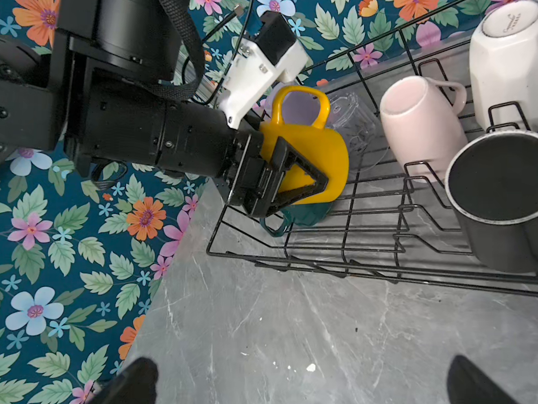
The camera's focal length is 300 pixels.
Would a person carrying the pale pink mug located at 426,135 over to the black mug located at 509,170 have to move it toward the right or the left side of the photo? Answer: right
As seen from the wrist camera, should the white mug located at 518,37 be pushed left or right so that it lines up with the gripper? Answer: left
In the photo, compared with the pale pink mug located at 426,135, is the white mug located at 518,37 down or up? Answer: up
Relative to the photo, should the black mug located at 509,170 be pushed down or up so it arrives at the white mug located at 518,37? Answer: up
